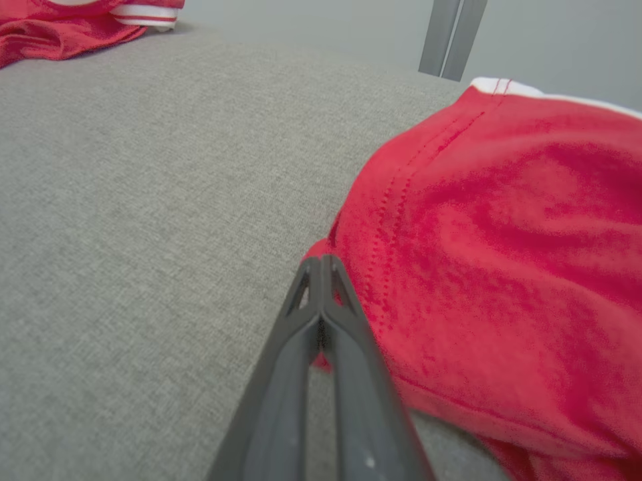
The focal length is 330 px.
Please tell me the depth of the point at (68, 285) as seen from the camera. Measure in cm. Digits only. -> 12.8
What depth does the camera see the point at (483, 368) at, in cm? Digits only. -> 8.2
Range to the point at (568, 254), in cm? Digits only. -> 9.0
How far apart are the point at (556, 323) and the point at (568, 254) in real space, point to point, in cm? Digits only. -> 2.1
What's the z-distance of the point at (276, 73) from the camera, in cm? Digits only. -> 25.6
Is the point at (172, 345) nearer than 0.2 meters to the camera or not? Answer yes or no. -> yes
